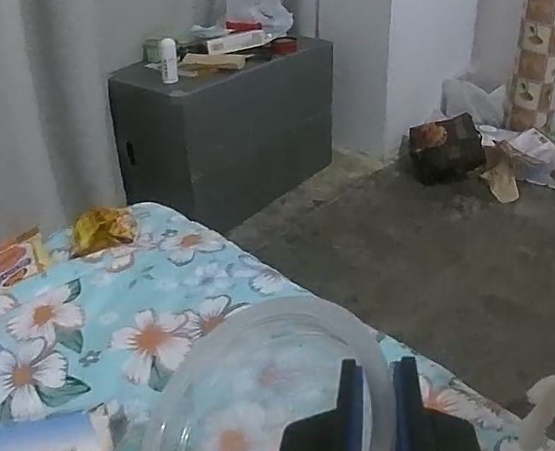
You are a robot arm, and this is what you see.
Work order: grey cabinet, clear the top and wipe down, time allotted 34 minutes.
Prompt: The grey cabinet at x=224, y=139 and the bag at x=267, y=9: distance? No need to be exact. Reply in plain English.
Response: A straight line from the grey cabinet at x=224, y=139 to the bag at x=267, y=9 would be 0.5 meters long.

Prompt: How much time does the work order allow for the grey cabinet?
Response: 34 minutes

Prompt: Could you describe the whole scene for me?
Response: A table with a light blue floral covering is in the foreground, with a crinkled yellow wrapper and other packaging on it. Behind it, a dark grey cabinet has a small white bottle and assorted items on top. A dark, crumpled box-like object and some loose litter lie on the bare floor near the wall.

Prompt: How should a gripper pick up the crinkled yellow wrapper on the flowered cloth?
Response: Gently, with a light pinch

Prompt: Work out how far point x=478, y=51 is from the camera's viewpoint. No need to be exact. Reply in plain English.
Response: The range from the camera to point x=478, y=51 is 1.8 meters.

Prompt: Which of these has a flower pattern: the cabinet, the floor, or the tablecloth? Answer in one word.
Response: Tablecloth

